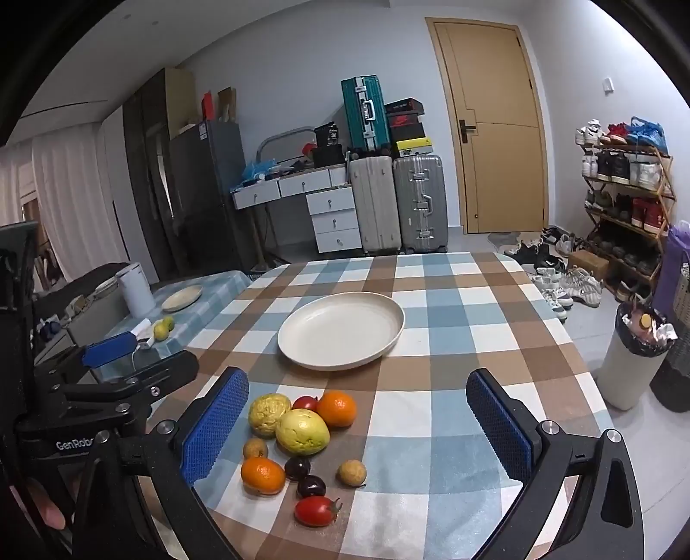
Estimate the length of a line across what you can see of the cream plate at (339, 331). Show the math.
Real size ~ 19.7 cm
Edges: (278, 341), (404, 321)
Size in the image = sqrt((404 - 278)**2 + (341 - 321)**2) = 128 px
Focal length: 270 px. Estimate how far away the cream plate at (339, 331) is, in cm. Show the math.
Distance = focal length * real size / size in the image = 270 * 19.7 / 128 = 41.6 cm
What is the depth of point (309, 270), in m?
0.719
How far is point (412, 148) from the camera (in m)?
1.698
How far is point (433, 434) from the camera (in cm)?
23.8
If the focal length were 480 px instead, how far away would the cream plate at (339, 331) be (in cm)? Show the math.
Distance = focal length * real size / size in the image = 480 * 19.7 / 128 = 73.9 cm
